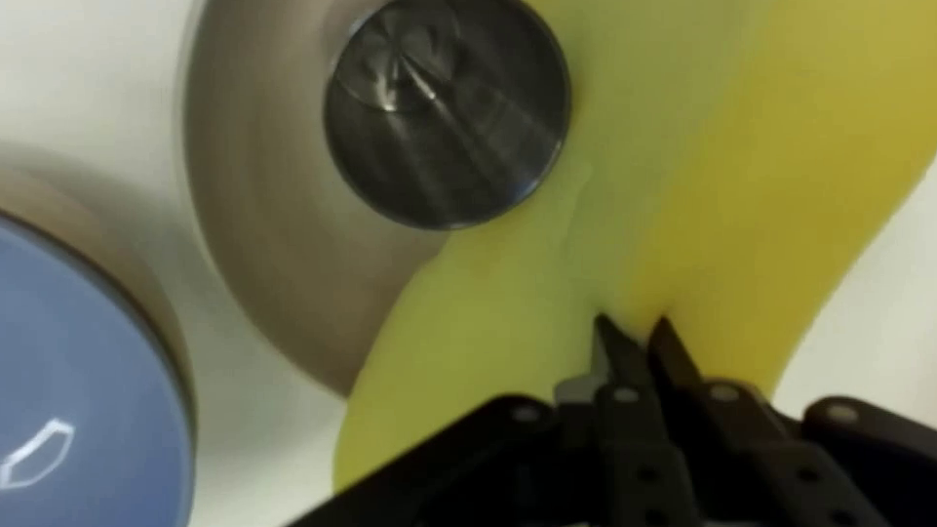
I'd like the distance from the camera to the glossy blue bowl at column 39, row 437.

0.25 m or so.

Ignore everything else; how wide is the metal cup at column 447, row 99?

0.06 m wide.

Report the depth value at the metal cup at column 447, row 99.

Its depth is about 0.18 m.

